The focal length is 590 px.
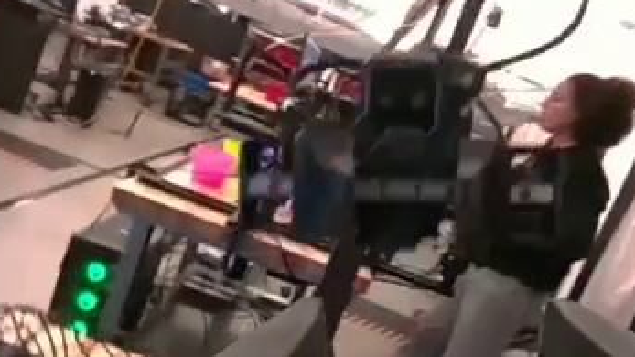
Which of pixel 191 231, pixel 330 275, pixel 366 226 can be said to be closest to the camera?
pixel 366 226

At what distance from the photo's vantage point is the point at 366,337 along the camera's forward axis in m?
3.348

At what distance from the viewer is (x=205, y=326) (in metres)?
2.583

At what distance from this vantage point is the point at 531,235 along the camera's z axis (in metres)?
0.350

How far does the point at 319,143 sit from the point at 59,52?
18.476 feet

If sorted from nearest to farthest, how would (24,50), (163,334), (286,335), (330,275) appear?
(286,335) < (330,275) < (163,334) < (24,50)

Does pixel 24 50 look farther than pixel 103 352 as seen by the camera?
Yes

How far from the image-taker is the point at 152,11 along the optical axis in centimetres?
559.8

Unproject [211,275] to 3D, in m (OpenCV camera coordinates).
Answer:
(-0.476, 0.446, 2.753)

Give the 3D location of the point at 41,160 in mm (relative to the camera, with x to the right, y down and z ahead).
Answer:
(-1962, -119, 4522)

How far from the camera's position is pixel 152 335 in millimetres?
2370

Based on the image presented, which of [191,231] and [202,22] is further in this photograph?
[202,22]

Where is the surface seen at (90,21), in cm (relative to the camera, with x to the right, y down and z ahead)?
(-193.4, -134.5, 549.2)

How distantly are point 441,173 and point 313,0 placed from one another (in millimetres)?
5226

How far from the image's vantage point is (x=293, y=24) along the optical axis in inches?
213.29

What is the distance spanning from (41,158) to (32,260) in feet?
5.757

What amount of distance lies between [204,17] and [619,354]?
18.989ft

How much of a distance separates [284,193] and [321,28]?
5194mm

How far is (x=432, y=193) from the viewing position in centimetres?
33.5

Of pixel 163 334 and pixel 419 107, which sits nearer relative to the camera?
pixel 419 107

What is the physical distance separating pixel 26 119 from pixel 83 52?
752 mm

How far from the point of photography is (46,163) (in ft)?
14.699

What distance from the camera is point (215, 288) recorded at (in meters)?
2.688
